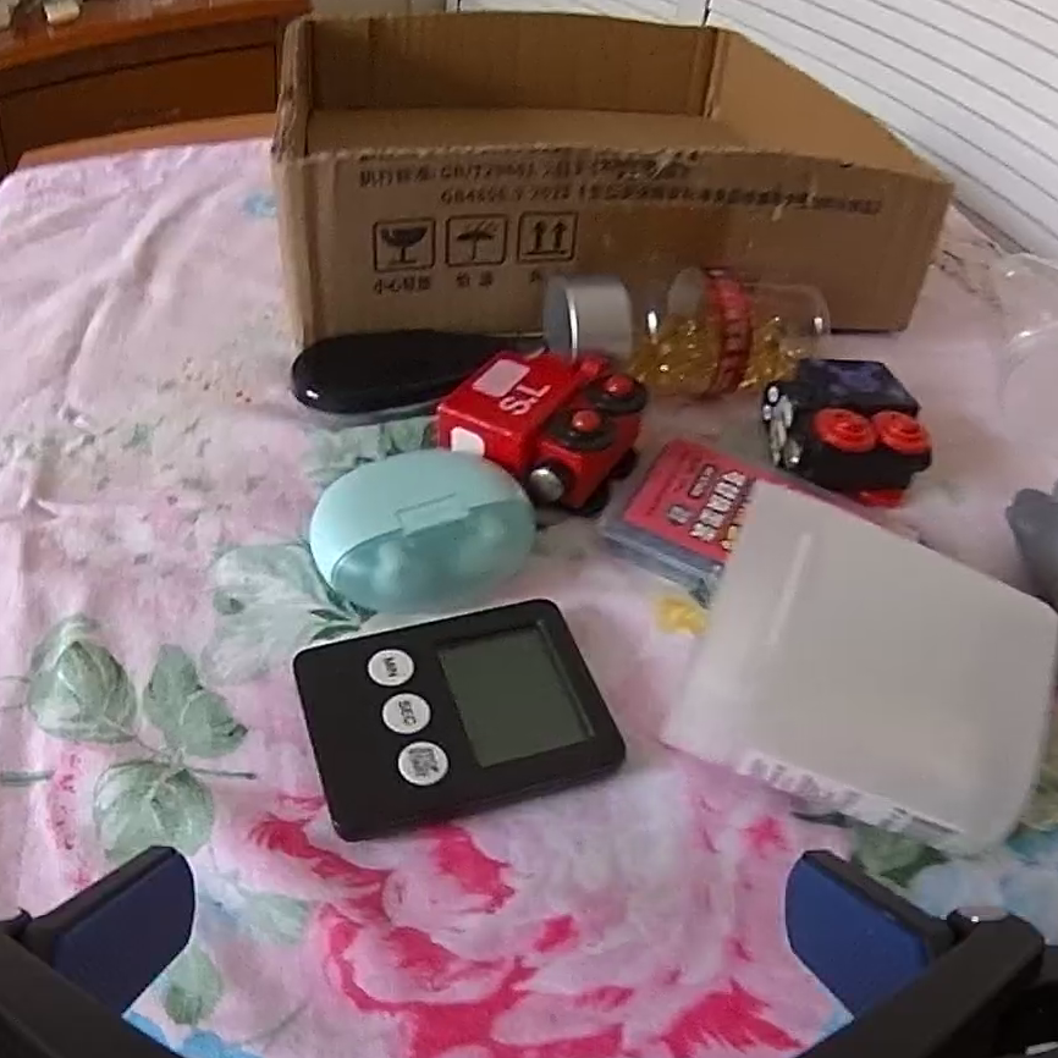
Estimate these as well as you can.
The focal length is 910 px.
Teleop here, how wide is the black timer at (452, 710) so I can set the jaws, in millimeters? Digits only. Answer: 69
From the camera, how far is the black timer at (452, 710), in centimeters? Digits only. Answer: 21.1
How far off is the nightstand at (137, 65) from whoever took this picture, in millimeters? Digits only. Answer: 920
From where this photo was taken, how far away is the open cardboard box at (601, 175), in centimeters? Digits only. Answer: 26.9
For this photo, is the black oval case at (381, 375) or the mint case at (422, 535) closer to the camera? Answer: mint case
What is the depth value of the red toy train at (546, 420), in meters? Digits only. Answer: 0.250
